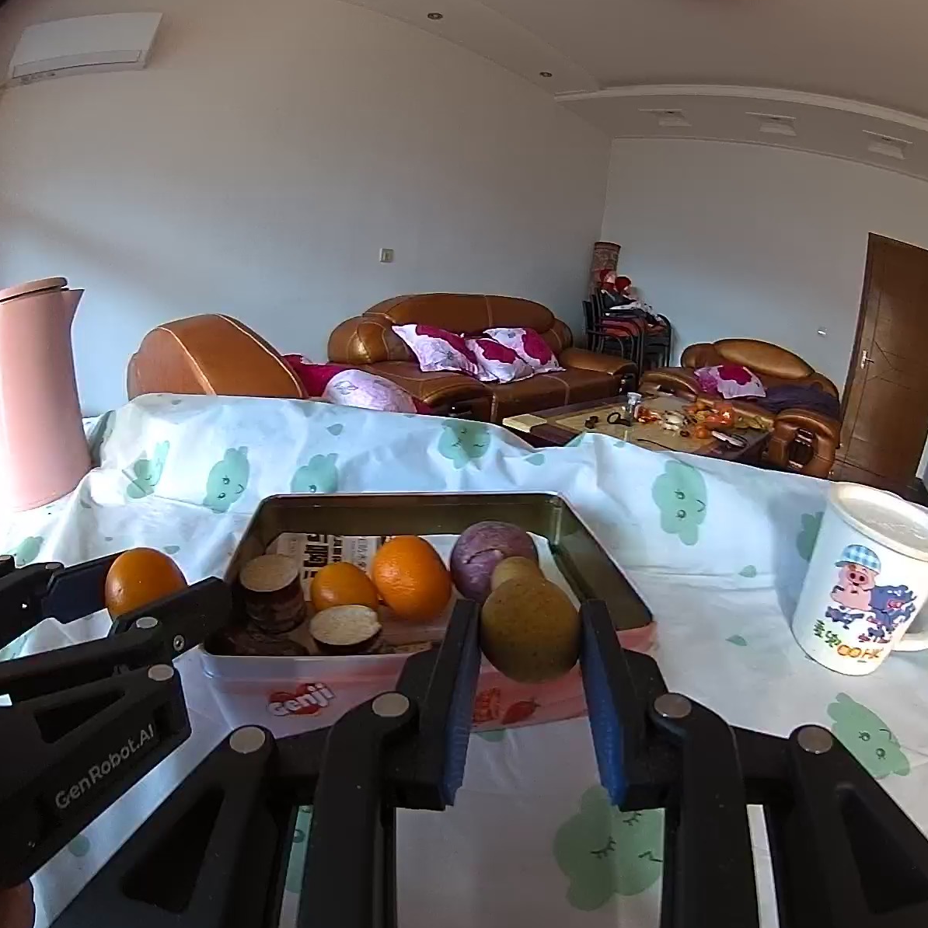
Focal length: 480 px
From the camera's view, to catch the cartoon mug before it topples sideways into the purple fruit located at 487,543, put the support on its left or right side? Return JSON.

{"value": "left"}

Which of the cartoon mug or the purple fruit located at 487,543 does not have the other one to its left, from the camera's view? Return JSON.

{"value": "the purple fruit"}

